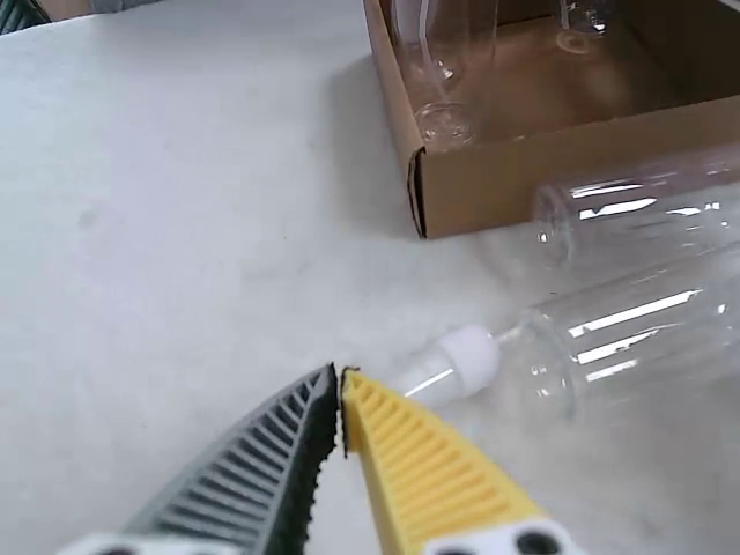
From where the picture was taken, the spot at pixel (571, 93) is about 0.348 m away.
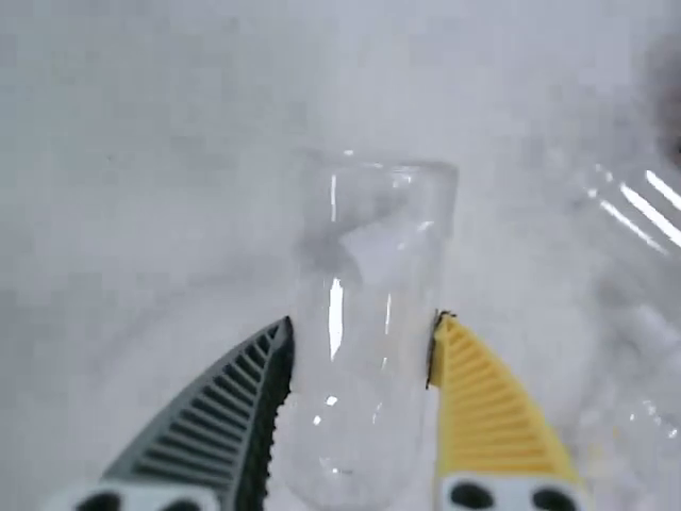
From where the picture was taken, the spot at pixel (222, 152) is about 0.183 m away.
